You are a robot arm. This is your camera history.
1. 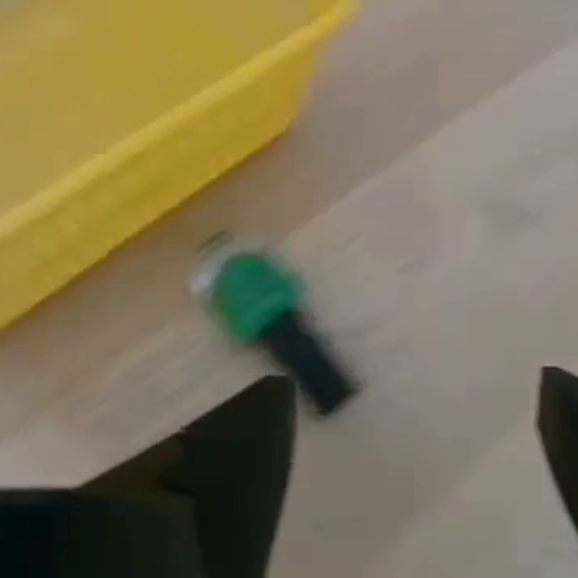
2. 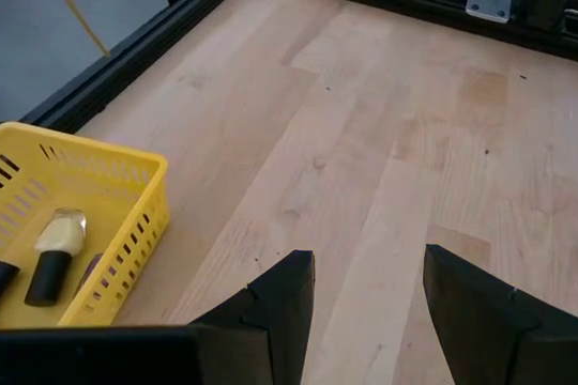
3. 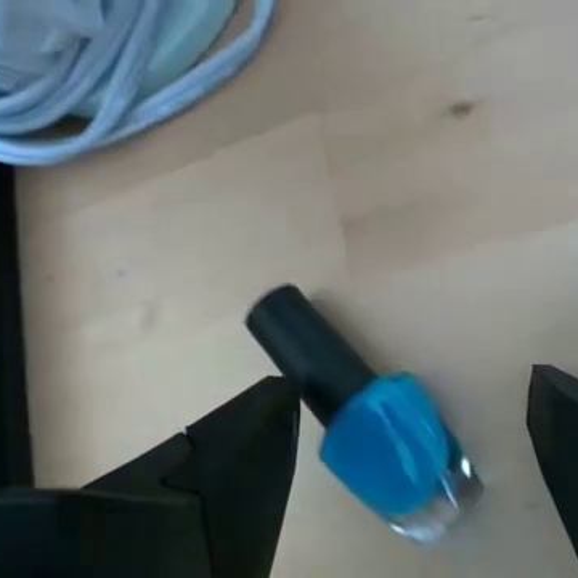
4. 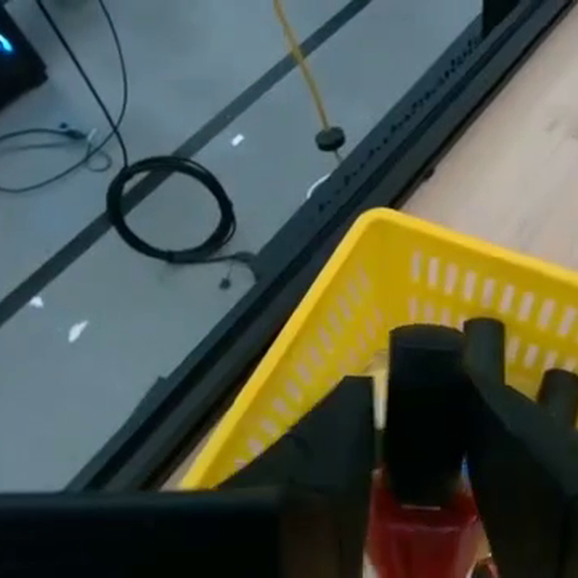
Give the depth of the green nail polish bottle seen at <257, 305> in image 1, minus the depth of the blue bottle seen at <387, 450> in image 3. 55 millimetres
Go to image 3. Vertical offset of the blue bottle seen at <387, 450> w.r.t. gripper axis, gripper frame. down: 4 millimetres
